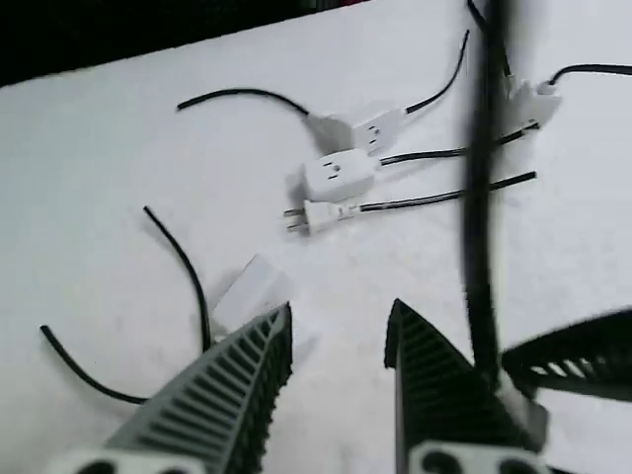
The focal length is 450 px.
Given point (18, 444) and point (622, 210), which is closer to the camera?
point (18, 444)

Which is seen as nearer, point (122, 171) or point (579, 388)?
point (579, 388)

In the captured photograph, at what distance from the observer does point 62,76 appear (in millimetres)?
327

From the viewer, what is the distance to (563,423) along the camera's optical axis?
0.757ft

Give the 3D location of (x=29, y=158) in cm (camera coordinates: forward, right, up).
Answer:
(29.7, -18.2, 4.8)

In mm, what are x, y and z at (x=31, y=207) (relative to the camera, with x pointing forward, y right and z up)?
(282, -171, 15)

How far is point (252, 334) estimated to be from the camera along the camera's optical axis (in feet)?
0.365

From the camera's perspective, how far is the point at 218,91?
321 mm

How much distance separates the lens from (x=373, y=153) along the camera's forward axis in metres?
0.300

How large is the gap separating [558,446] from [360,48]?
0.287 metres

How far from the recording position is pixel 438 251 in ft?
0.888

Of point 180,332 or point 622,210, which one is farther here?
point 622,210

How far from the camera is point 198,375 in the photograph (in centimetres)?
9.6

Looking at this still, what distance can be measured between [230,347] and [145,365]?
6.26 inches

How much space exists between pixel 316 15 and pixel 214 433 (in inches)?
13.74

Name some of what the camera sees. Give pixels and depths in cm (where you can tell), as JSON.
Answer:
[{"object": "white outlet socket", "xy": [338, 176], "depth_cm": 28.7}, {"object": "black cord", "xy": [478, 197]}, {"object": "small white socket block", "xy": [253, 291], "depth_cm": 24.5}, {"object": "loose white two-prong plug", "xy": [316, 212], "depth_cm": 27.9}]

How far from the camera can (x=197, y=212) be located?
28.0 cm

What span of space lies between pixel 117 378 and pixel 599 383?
22.1 cm
